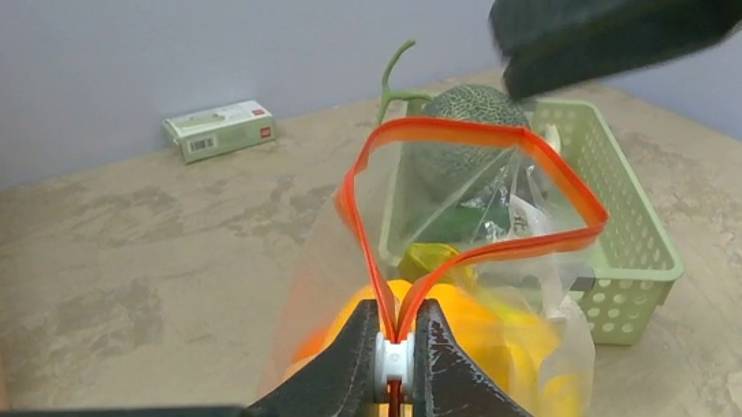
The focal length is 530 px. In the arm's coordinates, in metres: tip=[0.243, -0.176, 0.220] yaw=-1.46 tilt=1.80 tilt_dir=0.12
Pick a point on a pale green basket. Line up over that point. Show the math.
Pale green basket: at (607, 291)
Where the gripper would land: below the image
Gap right in the image ≈ 0.136 m
Gap up in the image ≈ 0.161 m
Image right, in the arm's axes = (cos(yaw), sin(yaw)) = (cos(-1.46), sin(-1.46)) = (0.111, -0.994)
Image up, in the arm's axes = (-sin(yaw), cos(yaw)) = (0.994, 0.111)
Move = gap right × image right + gap up × image up = 0.136 × (0.111, -0.994) + 0.161 × (0.994, 0.111) = (0.175, -0.117) m
Goal = tip + move = (0.243, -0.176) + (0.175, -0.117) = (0.418, -0.293) m
Length of the move = √(0.175² + (-0.117)²) = 0.211 m
Lined up before moving (within 0.02 m)? 0.211 ≥ 0.02, so no
